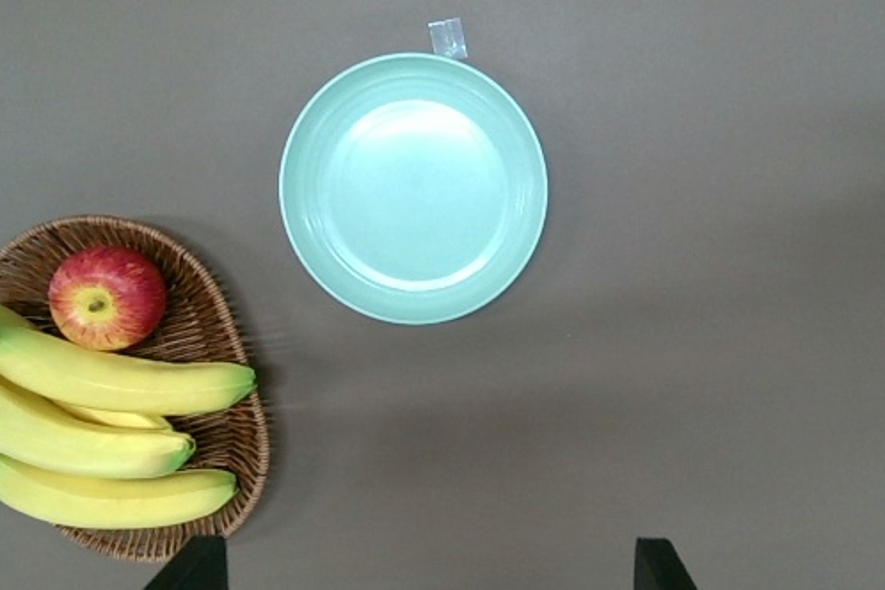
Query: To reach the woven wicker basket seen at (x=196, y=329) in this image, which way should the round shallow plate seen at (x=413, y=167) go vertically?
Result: down
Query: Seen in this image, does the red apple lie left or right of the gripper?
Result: left
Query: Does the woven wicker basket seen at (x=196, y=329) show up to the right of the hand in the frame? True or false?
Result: false
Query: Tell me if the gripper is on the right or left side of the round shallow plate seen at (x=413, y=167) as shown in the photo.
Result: right
